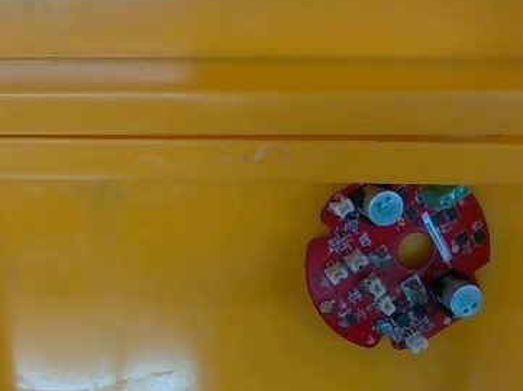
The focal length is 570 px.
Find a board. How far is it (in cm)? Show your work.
Location: (399, 267)
Endpoints: (304, 267), (478, 270)
Span in the image = sqrt((478 - 304)**2 + (270 - 267)**2) = 174 px
Real span ~ 8.7 cm
Distance from the camera = focal length * real span / span in the image = 570 * 8.7 / 174 = 28.5 cm
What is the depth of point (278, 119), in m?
0.192
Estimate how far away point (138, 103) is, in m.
0.190
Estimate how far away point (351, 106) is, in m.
0.191
